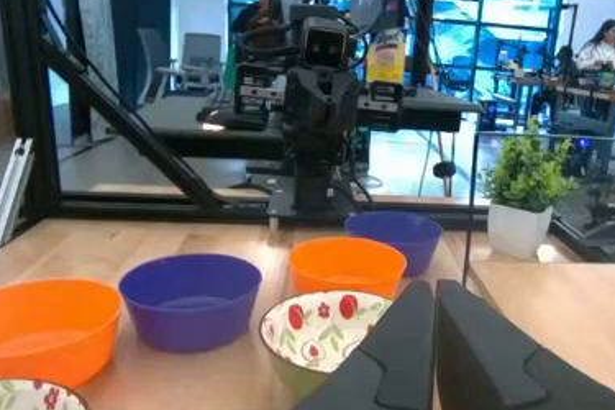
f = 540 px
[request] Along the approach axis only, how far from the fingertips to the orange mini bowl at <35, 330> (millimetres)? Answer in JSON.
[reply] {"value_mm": 275}
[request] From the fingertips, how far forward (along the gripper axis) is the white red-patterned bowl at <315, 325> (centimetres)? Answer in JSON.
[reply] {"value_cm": 27.3}
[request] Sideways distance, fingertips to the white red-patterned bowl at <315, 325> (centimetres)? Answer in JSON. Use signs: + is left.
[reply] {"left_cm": 6.7}
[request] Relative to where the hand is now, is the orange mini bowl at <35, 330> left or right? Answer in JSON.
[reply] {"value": "left"}
